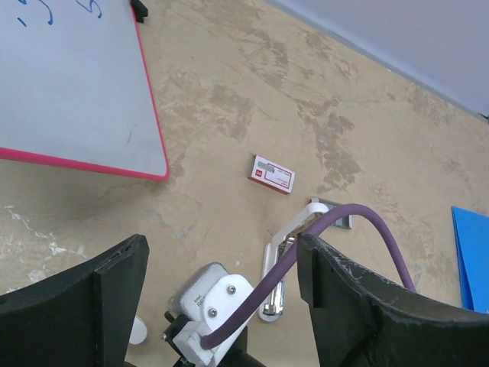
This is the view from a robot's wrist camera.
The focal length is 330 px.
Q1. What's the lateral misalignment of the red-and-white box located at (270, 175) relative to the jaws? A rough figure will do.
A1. right 2 inches

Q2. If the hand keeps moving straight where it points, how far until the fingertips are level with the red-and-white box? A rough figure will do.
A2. 10 inches

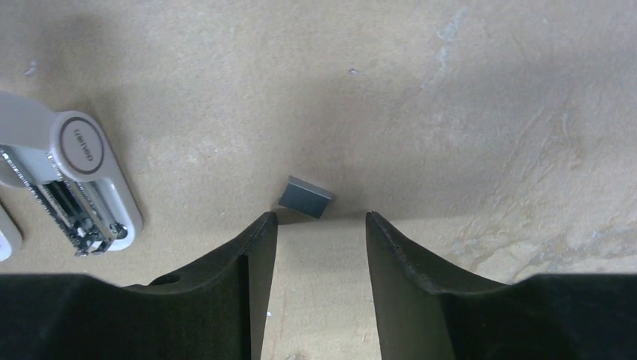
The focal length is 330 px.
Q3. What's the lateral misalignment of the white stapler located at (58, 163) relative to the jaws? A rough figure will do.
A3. left 3 inches

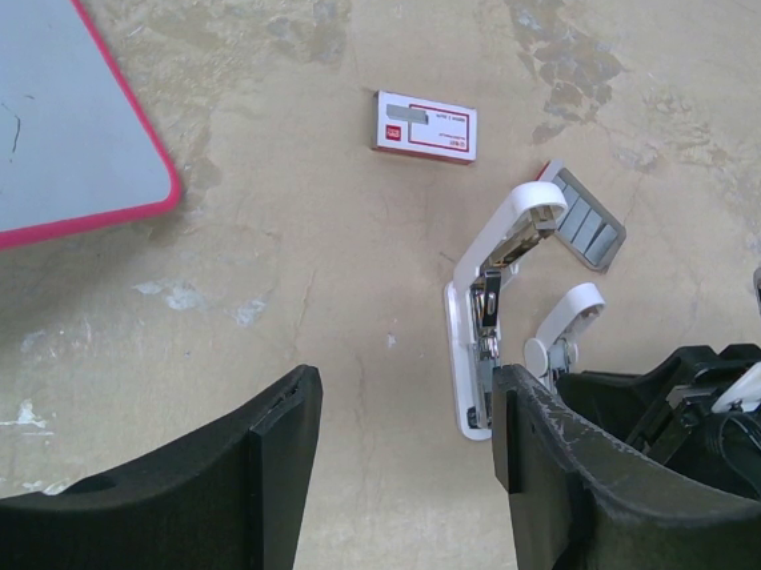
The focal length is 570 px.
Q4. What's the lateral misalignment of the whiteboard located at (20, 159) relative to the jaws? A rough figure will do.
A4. left 6 inches

